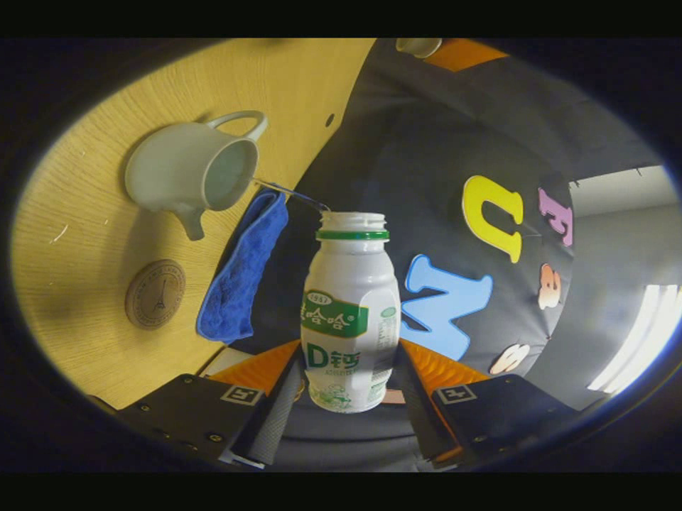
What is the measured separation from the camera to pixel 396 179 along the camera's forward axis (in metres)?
0.516

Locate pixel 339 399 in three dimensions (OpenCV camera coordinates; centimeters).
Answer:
(0.0, 10.8, 11.0)

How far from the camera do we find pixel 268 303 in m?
0.483

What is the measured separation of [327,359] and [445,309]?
50.8 cm

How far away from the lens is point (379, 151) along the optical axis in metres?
0.518

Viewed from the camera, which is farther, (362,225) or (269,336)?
(269,336)

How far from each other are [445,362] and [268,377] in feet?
0.320

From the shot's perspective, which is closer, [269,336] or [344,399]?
[344,399]

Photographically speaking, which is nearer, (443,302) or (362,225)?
(362,225)

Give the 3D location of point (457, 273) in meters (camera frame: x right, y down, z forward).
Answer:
(0.314, 0.049, 0.515)

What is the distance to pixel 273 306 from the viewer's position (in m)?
0.484

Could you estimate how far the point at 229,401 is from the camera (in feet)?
0.176

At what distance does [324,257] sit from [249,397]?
0.275 feet

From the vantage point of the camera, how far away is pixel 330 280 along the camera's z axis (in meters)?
0.105

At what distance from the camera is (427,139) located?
20.04 inches

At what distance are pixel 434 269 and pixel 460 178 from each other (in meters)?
0.320

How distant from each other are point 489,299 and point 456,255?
7.80 inches

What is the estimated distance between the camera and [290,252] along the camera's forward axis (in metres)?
0.498

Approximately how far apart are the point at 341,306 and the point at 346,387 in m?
0.064

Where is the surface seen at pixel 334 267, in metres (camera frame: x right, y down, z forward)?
(-0.003, 0.007, 0.106)

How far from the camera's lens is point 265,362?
102mm
